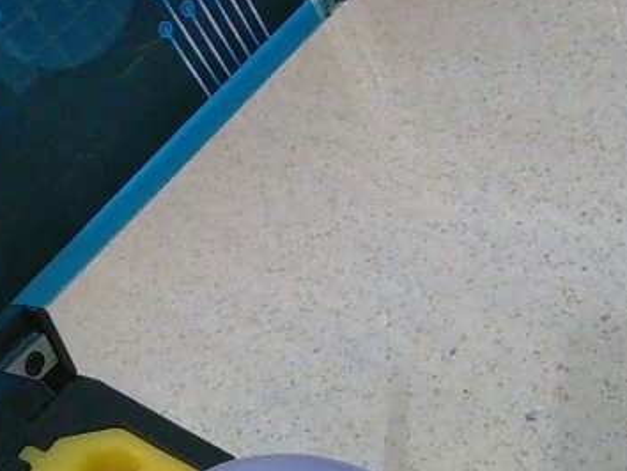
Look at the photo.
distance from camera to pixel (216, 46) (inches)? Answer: 32.7
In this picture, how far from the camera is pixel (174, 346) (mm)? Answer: 542
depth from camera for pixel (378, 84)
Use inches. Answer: 26.7
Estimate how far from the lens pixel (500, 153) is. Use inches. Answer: 21.2
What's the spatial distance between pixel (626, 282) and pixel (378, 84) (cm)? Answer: 33.3
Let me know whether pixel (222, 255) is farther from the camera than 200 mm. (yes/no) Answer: Yes.
